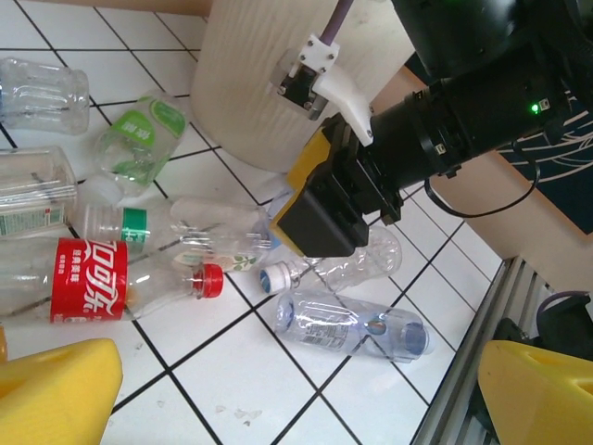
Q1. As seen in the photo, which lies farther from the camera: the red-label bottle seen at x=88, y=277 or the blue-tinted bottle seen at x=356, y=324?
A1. The blue-tinted bottle.

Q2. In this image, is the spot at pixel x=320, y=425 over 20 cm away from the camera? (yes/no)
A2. Yes.

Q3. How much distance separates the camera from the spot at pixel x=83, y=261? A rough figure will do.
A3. Approximately 25 cm.

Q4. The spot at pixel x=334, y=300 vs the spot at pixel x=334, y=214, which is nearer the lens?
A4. The spot at pixel x=334, y=214.

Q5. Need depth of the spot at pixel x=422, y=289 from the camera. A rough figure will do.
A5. Approximately 51 cm.

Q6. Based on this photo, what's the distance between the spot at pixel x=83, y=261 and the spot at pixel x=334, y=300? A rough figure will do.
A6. Approximately 22 cm.

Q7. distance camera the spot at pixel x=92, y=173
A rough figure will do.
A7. Approximately 37 cm.

